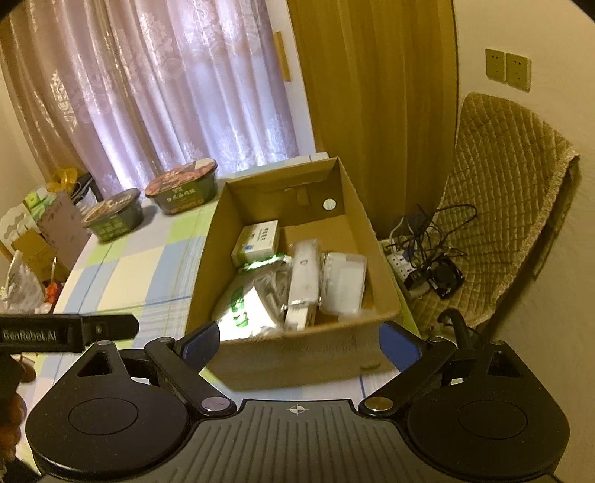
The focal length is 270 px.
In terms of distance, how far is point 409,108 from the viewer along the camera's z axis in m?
0.725

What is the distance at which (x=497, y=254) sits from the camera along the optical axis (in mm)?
608

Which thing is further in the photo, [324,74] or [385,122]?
[385,122]

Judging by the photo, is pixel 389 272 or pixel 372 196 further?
pixel 372 196

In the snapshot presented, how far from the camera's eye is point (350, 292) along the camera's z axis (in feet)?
1.238

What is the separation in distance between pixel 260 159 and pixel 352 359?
159.6 cm

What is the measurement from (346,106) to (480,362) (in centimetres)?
80.1

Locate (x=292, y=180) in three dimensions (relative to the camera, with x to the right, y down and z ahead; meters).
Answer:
(-0.007, -0.141, 0.496)

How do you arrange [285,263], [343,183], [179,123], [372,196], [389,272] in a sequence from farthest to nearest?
[179,123], [372,196], [343,183], [285,263], [389,272]

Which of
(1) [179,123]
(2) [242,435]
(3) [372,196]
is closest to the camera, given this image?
(2) [242,435]

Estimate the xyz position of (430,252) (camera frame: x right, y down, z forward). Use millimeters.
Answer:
(427, -16, 820)

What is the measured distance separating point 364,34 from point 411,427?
2.756 feet

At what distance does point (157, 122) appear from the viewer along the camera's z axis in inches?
54.13

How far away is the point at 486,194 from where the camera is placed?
2.064ft

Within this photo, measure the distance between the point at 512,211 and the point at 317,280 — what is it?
54.7cm

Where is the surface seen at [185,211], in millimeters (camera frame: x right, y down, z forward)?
(-303, -126, 707)

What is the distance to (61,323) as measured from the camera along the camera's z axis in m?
0.107

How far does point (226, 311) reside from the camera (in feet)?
1.050

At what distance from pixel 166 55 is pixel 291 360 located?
1.659 m

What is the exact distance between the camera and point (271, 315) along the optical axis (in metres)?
0.305

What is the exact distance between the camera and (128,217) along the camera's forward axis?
66.9 centimetres

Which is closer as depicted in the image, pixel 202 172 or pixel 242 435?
pixel 242 435

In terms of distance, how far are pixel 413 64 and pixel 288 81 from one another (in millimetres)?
523
